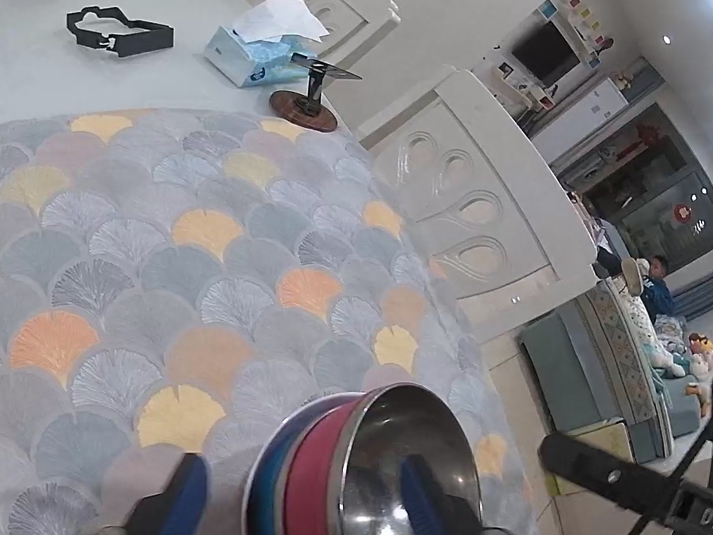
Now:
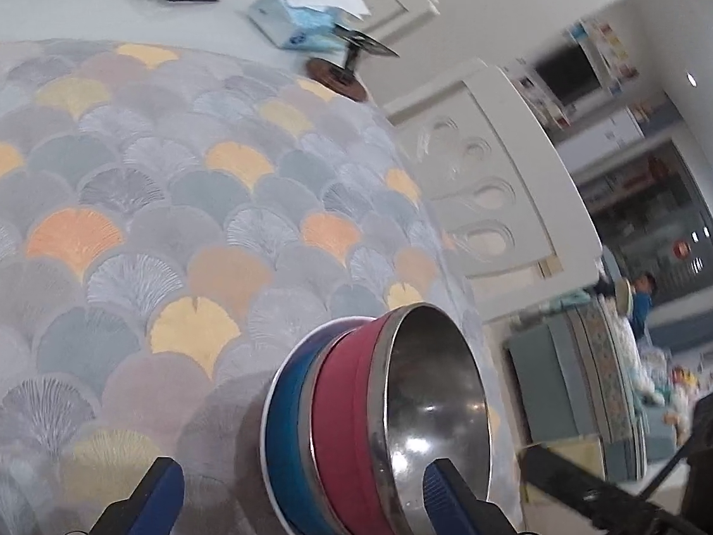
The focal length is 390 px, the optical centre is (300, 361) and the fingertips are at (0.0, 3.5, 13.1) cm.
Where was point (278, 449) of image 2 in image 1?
[259, 533]
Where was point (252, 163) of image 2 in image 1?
[220, 229]
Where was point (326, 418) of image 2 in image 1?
[296, 509]
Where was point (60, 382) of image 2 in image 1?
[61, 485]
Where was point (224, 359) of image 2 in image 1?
[212, 442]
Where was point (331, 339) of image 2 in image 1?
[305, 425]
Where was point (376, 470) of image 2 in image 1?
out of view
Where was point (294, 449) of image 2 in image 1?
out of view
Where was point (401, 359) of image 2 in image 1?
[372, 442]
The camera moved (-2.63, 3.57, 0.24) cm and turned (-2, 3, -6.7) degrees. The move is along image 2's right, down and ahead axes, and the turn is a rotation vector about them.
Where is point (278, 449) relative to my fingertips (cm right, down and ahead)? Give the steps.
Match in image 1: (259, 533)
Lens distortion: too large to triangulate
Depth ≈ 15.8 cm
Right of the camera = (x - centre x) · depth / focal length = (278 - 300) · 15.8 / 390 = -0.9 cm
Down from the camera = (y - centre y) · depth / focal length = (449 - 361) · 15.8 / 390 = 3.6 cm
From the fingertips = (right, down, depth) - fingertips = (-0.9, 3.6, 15.8) - (0.0, 3.5, 13.1) = (-0.9, 0.1, 2.7) cm
Between the fingers? no
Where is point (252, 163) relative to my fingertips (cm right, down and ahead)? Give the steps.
Match in image 1: (220, 229)
Lens distortion: too large to triangulate
Depth ≈ 27.9 cm
Right of the camera ≈ -3.8 cm
Down from the camera ≈ -15.6 cm
From the fingertips = (right, down, depth) - fingertips = (-3.8, -15.6, 27.9) - (0.0, 3.5, 13.1) = (-3.8, -19.1, 14.8) cm
Between the fingers? no
